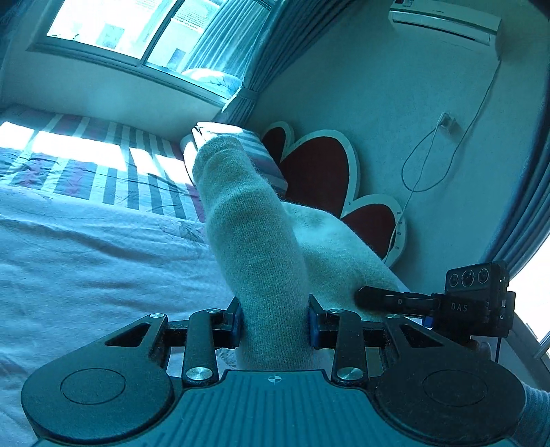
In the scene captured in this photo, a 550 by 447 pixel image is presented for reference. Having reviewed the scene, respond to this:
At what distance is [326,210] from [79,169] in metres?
1.288

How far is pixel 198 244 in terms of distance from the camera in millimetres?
434

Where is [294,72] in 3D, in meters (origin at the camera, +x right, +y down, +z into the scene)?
(0.154, -1.261, 1.688)

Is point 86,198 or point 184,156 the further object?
point 184,156

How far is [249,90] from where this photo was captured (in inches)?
64.54

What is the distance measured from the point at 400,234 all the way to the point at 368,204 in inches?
9.37

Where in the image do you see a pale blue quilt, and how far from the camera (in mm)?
(85, 254), 270 mm

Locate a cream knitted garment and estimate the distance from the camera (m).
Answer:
(261,248), 0.133 m

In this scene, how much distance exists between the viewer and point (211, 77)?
5.996ft

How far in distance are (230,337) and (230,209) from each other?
0.069m

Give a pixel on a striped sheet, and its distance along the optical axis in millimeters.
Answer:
[102, 172], 902 millimeters

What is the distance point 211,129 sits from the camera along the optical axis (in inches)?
58.08

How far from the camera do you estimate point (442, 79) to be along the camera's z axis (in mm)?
1002

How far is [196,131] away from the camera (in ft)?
4.938

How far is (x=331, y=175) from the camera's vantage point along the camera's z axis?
1463 mm

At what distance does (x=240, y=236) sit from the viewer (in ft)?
0.445

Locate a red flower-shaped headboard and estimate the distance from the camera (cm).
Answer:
[319, 179], 152.2 cm

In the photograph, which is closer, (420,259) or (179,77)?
(420,259)

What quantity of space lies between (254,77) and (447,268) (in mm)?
1689

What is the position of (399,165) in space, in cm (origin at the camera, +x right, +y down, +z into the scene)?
(65.7, -37.2, 121.0)

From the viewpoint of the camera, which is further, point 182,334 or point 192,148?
point 192,148
